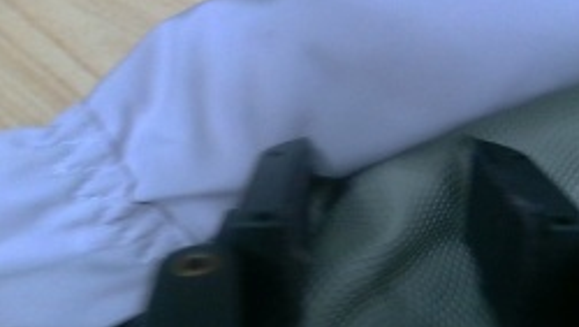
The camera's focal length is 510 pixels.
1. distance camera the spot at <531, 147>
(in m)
0.102
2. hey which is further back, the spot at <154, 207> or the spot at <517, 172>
spot at <154, 207>
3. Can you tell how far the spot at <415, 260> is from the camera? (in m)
0.095
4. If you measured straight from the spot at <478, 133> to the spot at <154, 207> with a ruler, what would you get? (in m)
0.069
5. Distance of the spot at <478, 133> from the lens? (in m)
0.105
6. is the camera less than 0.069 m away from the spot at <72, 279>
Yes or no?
No.
